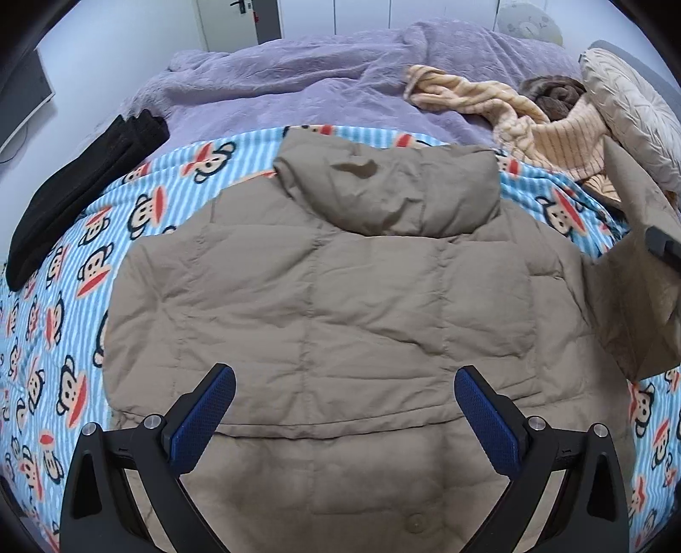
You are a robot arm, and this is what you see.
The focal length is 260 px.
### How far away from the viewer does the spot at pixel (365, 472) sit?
5.3 inches

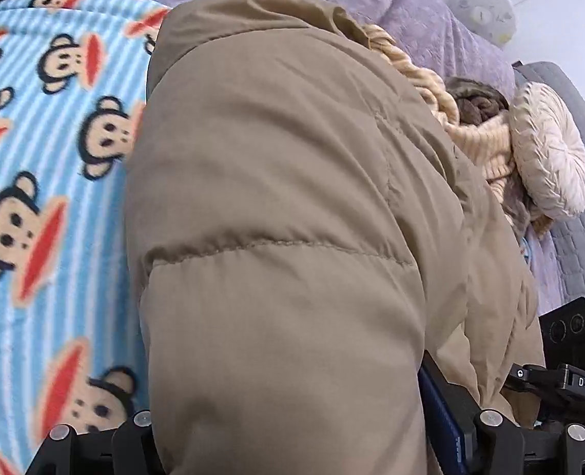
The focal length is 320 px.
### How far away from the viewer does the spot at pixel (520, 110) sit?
21.4 inches

